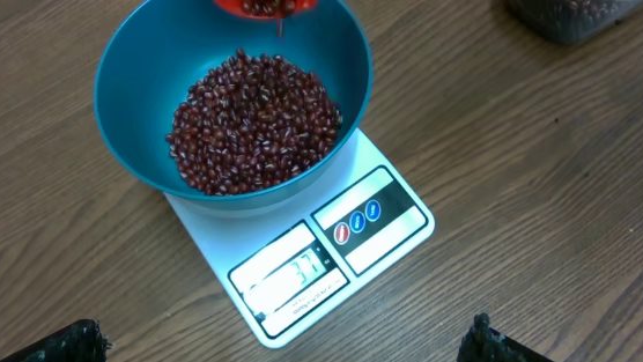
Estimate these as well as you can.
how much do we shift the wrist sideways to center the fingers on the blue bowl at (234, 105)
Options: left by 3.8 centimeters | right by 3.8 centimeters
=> left by 3.8 centimeters
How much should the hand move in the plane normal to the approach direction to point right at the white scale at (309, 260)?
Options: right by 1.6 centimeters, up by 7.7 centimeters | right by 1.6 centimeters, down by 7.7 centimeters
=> right by 1.6 centimeters, down by 7.7 centimeters
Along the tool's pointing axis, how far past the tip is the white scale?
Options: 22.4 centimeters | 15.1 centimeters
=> 15.1 centimeters
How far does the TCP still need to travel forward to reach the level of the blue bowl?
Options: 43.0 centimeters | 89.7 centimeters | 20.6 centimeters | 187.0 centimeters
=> 20.6 centimeters
